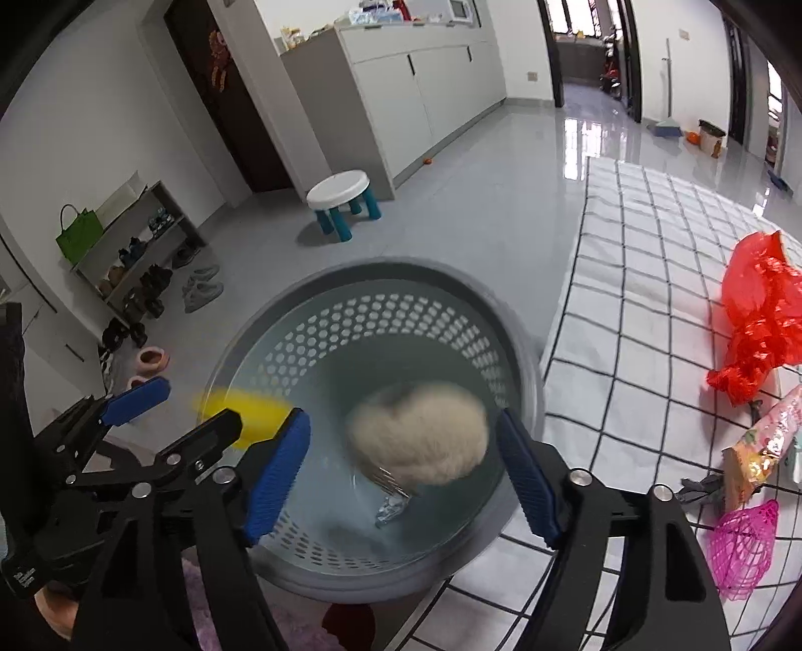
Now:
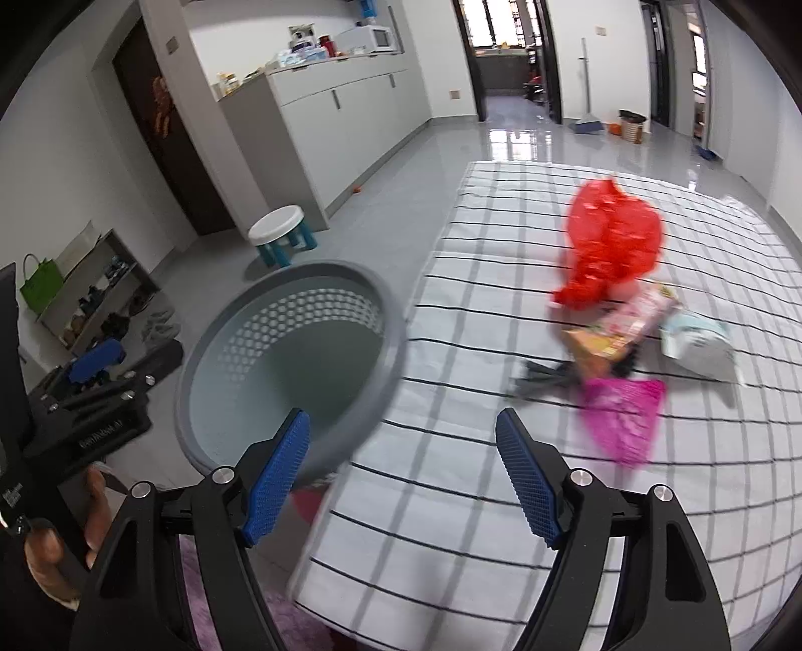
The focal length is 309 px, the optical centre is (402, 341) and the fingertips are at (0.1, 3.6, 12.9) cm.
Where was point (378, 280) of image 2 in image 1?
[500, 309]
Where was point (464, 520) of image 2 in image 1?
out of view
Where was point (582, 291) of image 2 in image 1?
[747, 388]
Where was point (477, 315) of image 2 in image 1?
[627, 388]
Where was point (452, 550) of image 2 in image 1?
out of view
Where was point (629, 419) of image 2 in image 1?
[742, 542]
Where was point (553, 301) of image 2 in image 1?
[706, 382]
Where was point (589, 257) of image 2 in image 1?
[756, 342]
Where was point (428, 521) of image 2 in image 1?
out of view
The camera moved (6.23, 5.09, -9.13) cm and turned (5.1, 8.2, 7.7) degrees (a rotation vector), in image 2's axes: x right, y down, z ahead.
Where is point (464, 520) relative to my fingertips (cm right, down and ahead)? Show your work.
In image 1: out of view, so can't triangulate
Depth by eye ≈ 16.9 cm
Right of the camera ≈ 4.0 cm
Down from the camera ≈ 11.4 cm
From the fingertips = (right, down, depth) - fingertips = (4.0, 11.4, 16.9) - (0.1, 3.6, 12.9) = (3.9, 7.8, 4.0) cm
Would closing now pinch that exact spot? no
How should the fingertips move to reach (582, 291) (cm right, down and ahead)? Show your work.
In image 1: (747, 388)
Lens distortion: too large to triangulate
Depth by eye ≈ 21.6 cm
Right of the camera ≈ 14.5 cm
Down from the camera ≈ -4.0 cm
From the fingertips = (right, down, depth) - fingertips = (14.5, -4.0, 21.6) - (0.1, 3.6, 12.9) = (14.4, -7.6, 8.7) cm
Would closing now pinch that exact spot? no
